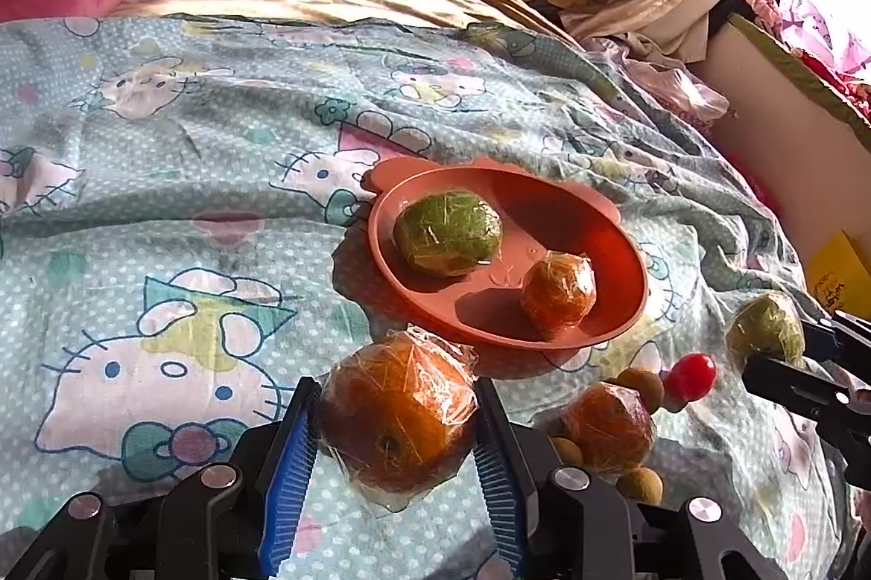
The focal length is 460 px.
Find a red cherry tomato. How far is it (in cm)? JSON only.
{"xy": [691, 377], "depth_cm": 21.5}
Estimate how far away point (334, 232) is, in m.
0.232
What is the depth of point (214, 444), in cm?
15.0
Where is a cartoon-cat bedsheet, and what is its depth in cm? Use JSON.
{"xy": [95, 253], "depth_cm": 18.9}
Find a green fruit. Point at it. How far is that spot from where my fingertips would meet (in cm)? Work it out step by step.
Where the fingertips would meet: at (390, 402), depth ≈ 13.1 cm
Green fruit: at (447, 233), depth ≈ 22.1 cm
Forward = object depth − fingertip depth = 22.1 − 13.1 = 9.0 cm
Right of the fingertips ≈ 2.7 cm
Down from the fingertips ≈ -5.9 cm
Distance = √(forward² + right² + down²) = √(9.0² + 2.7² + (-5.9)²) = 11.1 cm
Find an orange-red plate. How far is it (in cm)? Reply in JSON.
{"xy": [580, 230], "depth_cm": 27.1}
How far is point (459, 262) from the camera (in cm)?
22.5
